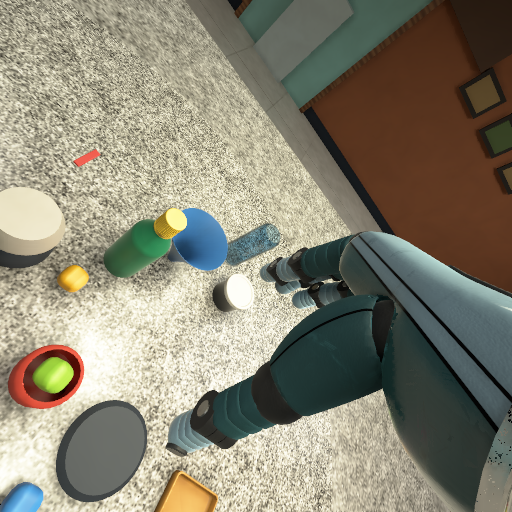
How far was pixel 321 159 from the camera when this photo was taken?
141.57 inches

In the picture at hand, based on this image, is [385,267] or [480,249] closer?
[385,267]

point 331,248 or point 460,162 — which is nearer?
point 331,248

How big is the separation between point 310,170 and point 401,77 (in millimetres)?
1298

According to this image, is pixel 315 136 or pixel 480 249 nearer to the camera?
pixel 315 136

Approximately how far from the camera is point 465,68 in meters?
2.890

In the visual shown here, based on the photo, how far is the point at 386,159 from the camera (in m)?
3.671

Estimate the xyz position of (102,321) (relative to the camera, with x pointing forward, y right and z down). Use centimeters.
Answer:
(46.2, -23.5, 10.0)

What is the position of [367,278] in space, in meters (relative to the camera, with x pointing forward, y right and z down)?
(0.092, 0.034, 0.007)

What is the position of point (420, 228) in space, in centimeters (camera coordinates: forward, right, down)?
(407.2, 222.4, -37.2)

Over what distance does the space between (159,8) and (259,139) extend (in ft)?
1.409

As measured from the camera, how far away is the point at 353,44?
304.2 cm

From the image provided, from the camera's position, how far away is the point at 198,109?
2.600ft

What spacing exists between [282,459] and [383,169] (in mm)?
3804

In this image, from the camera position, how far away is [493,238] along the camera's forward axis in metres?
3.808

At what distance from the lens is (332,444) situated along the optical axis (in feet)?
2.413

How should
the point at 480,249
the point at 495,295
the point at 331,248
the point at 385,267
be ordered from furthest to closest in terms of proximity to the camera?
the point at 480,249 > the point at 331,248 > the point at 385,267 > the point at 495,295

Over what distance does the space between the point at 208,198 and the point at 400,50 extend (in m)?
3.334

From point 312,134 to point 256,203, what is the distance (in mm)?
3185

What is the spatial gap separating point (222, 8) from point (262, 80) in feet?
2.608

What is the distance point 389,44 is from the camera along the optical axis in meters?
2.980

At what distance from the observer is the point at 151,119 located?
0.665 meters

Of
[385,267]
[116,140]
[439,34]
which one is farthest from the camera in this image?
[439,34]
